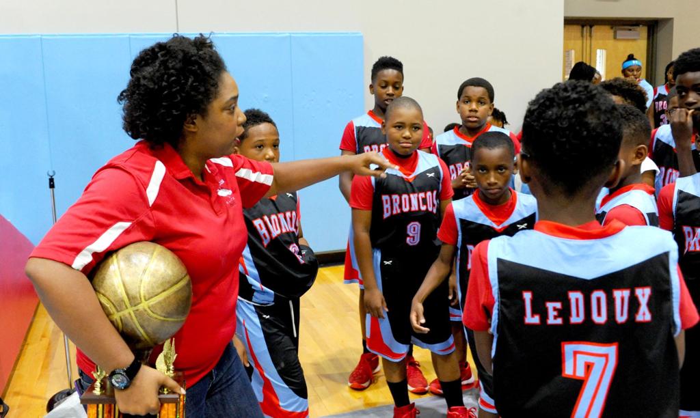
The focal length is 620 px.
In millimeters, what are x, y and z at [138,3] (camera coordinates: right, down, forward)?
(-1988, -1930, 5871)

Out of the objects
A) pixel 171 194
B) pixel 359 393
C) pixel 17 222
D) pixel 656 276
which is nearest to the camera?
pixel 656 276

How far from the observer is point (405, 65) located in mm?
6789

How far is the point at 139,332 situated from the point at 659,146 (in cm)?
361

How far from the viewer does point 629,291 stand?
4.70ft

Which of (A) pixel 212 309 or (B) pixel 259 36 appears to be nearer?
(A) pixel 212 309

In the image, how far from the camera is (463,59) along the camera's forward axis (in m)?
7.01

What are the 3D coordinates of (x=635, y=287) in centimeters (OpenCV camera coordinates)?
(66, 18, 144)

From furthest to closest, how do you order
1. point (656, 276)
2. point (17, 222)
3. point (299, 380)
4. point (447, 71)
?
point (447, 71)
point (17, 222)
point (299, 380)
point (656, 276)

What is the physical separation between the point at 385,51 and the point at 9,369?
4580 millimetres

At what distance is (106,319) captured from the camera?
1551 mm

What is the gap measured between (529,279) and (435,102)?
5.68 meters

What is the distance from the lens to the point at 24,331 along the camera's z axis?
4.75 metres

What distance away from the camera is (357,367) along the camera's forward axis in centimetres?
393

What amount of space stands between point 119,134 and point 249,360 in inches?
141

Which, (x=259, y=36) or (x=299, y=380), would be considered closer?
(x=299, y=380)

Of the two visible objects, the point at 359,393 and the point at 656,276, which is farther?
the point at 359,393

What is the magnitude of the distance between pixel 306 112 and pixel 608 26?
18.1 ft

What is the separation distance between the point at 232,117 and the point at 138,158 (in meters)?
0.31

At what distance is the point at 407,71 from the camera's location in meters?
6.80

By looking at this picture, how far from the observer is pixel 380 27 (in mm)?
6629

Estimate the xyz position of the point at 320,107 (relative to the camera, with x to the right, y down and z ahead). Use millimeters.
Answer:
(-302, -1032, 6352)

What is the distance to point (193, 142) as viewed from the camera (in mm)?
1863
